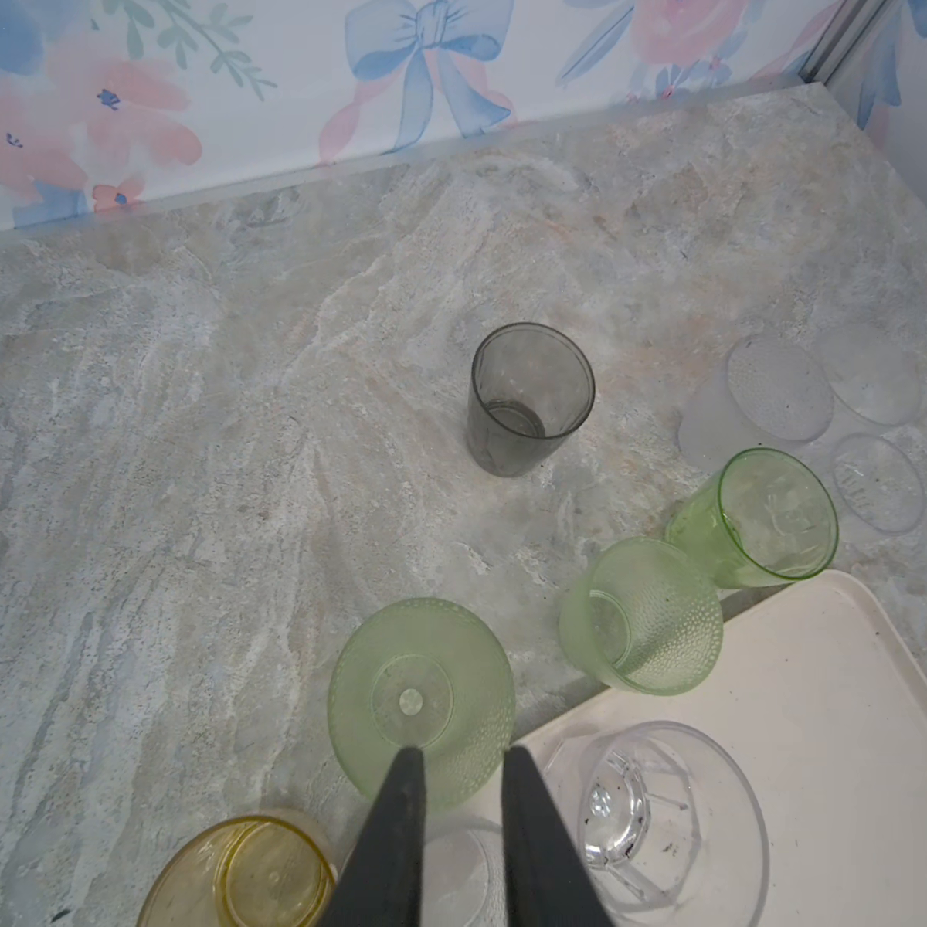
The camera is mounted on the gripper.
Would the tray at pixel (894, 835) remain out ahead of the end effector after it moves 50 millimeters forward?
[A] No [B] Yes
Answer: B
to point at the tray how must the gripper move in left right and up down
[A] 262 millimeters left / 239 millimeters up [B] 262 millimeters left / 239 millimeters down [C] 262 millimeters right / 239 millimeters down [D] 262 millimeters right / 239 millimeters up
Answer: C
